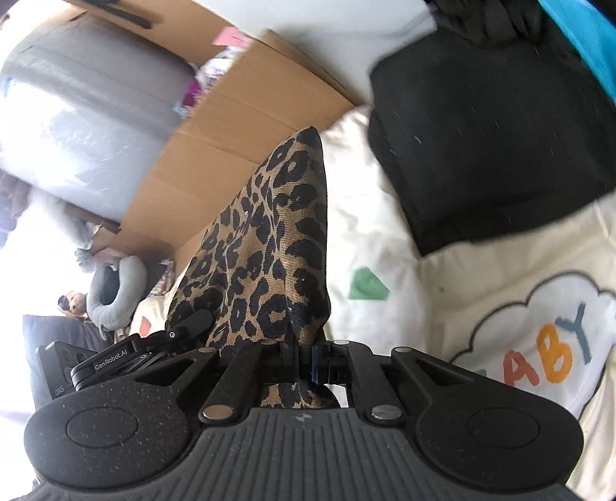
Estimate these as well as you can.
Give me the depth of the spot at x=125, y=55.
47.0 cm
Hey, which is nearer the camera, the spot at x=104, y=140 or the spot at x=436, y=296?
The spot at x=436, y=296
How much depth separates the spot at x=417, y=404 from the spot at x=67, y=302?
73.5 cm
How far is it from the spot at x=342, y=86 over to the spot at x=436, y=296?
35.2 cm
